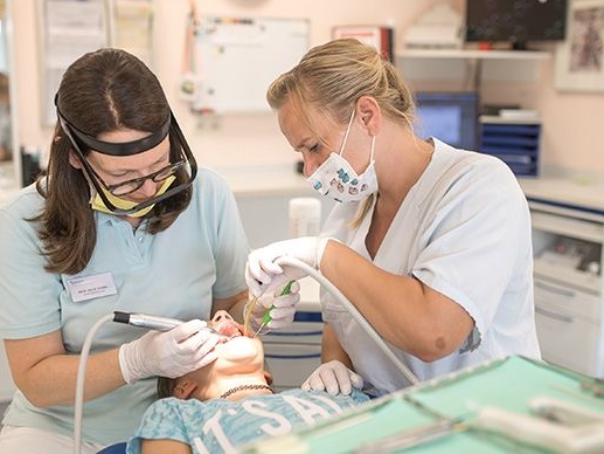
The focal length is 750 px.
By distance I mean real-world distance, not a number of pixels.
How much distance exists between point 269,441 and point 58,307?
37.8 inches

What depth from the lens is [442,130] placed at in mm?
4236

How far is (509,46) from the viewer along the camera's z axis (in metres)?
4.23

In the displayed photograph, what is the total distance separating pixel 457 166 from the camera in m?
1.47

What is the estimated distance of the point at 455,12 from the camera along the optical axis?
4.40 metres

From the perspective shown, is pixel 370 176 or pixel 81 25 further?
pixel 81 25

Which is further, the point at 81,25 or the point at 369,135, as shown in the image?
the point at 81,25

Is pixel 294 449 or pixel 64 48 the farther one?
pixel 64 48

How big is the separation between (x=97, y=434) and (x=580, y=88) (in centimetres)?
325

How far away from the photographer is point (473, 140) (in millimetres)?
4237

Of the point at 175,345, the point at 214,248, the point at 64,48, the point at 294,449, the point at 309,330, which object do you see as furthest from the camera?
the point at 64,48

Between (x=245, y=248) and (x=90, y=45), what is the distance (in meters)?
2.01

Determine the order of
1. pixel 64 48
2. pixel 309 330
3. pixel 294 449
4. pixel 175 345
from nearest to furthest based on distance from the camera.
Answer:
pixel 294 449
pixel 175 345
pixel 309 330
pixel 64 48

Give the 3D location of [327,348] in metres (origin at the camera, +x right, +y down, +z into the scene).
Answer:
(0.06, 0.29, 1.78)

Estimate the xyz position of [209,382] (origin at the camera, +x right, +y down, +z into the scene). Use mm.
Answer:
(-207, 347, 1666)

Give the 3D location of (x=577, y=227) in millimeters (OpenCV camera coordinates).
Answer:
(1242, 3, 3369)

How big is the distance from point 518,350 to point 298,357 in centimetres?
84

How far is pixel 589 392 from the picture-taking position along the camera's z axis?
0.90 metres

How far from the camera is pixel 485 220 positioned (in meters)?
1.35

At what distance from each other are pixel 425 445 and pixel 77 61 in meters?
1.11

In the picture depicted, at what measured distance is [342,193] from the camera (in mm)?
1587

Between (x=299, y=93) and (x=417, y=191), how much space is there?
311mm

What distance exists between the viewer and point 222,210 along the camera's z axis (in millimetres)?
1827
